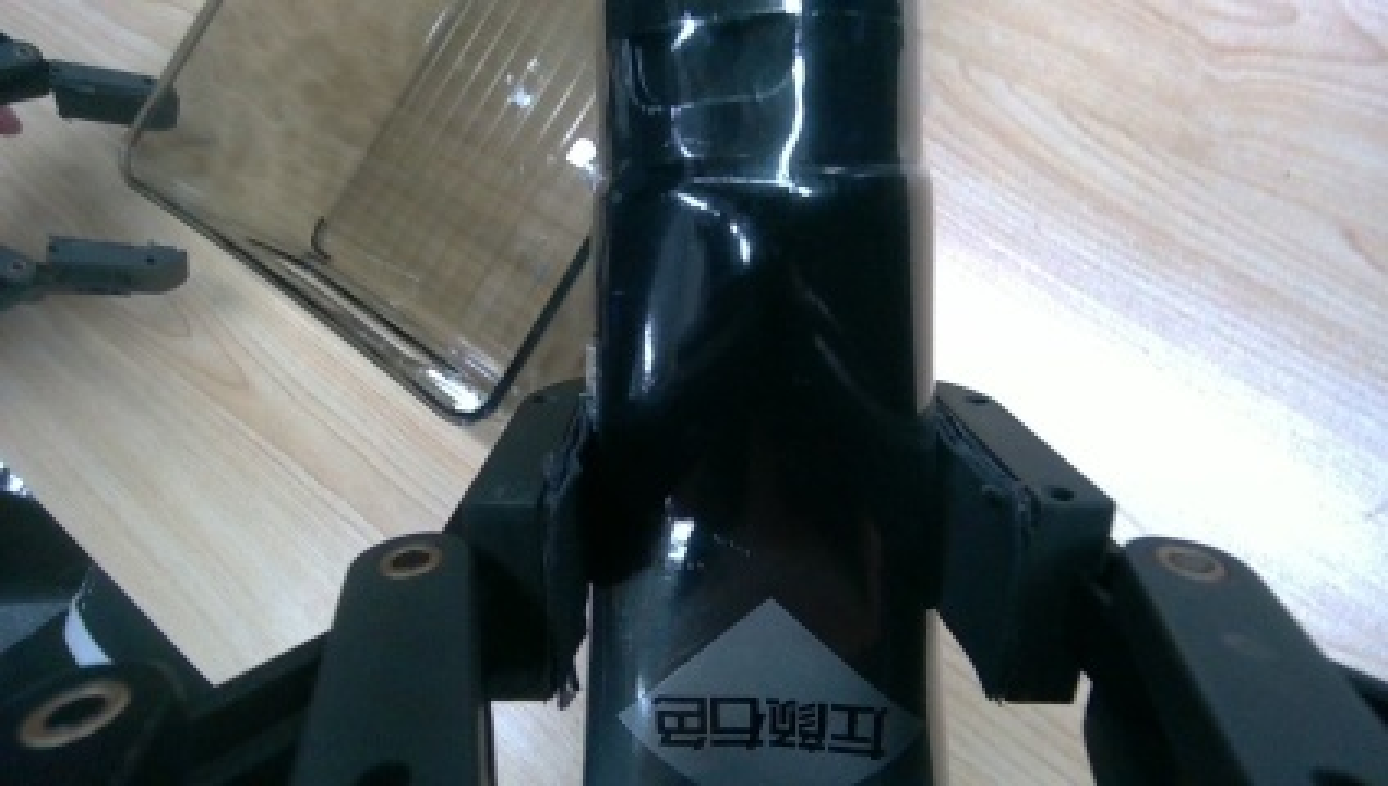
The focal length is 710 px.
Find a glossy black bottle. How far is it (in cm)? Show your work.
Pixel: (757, 532)
Edge pixels: (594, 393), (928, 393)
Size in pixels = 928 - 594 = 334 px
Real size ≈ 3.8 cm
Distance = focal length × real size / size in pixels = 710 × 3.8 / 334 = 8.1 cm
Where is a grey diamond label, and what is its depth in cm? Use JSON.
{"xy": [764, 712], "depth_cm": 7.6}
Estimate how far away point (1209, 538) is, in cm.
19.5
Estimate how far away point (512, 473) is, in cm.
7.5
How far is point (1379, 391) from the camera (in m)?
0.189
